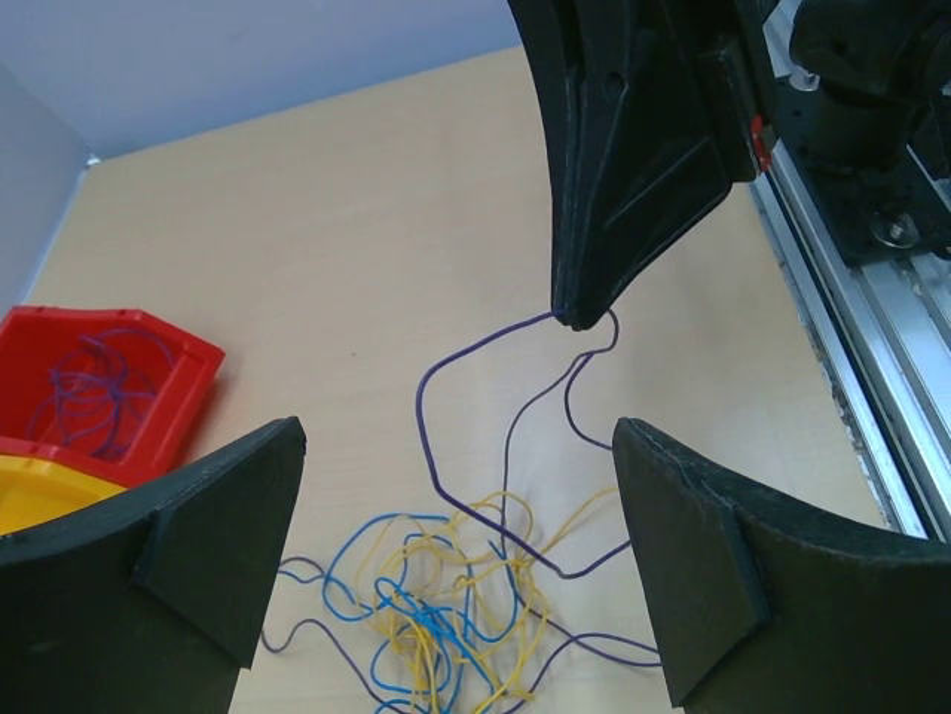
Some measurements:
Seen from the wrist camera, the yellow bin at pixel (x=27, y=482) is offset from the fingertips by 12.1 inches left.
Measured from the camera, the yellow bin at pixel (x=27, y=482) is 15.7 inches away.
